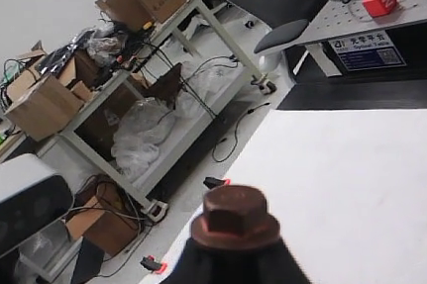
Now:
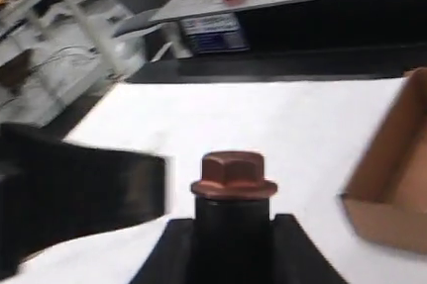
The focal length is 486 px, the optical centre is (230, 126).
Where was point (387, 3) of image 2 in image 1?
out of view
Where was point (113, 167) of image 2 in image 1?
moved
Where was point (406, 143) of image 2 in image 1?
out of view
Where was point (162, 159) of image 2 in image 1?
moved
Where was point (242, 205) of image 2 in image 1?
moved
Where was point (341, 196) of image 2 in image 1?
out of view
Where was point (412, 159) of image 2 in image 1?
out of view
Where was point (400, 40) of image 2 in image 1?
out of view
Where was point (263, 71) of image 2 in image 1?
out of view
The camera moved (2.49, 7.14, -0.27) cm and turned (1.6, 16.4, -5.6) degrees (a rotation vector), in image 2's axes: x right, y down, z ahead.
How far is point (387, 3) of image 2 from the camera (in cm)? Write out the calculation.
In image 1: out of view, so can't triangulate
Estimated depth ~ 59.0 cm
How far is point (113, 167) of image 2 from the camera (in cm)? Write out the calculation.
In image 1: it moved, so can't triangulate
Estimated depth ~ 18.7 cm
